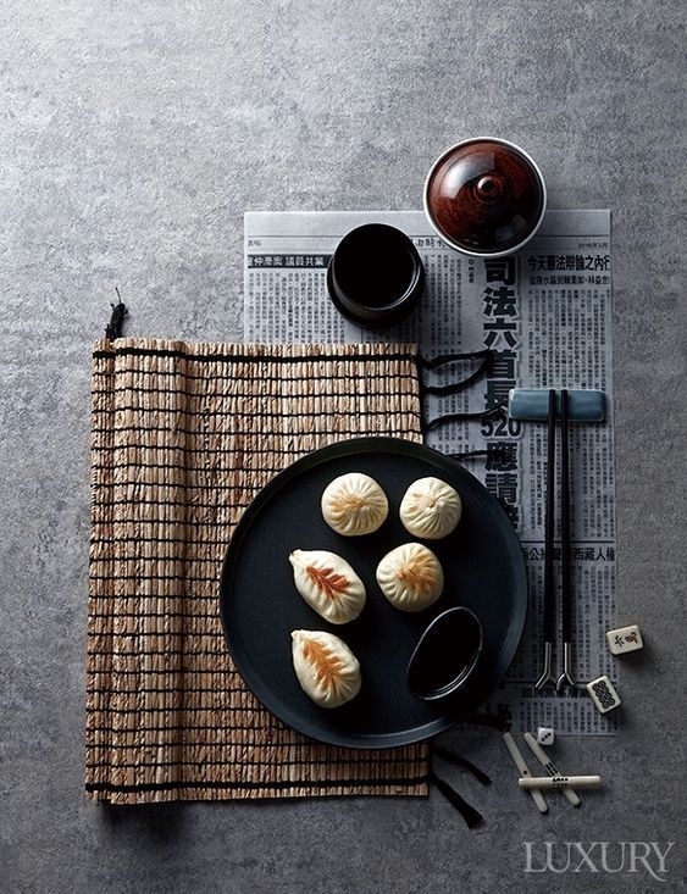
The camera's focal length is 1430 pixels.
[INFO] the browned dumpling @ [325, 667] camera distance: 41.2 inches
[INFO] estimated depth of the black round serving plate: 42.5 inches
[INFO] the newspaper page depth from viewpoint: 44.3 inches
[INFO] the newspaper page @ [530, 353] ↔ the woven bamboo mat @ [177, 551] distance: 12.4 inches
[INFO] measured depth of the reddish brown bowl lid: 41.8 inches
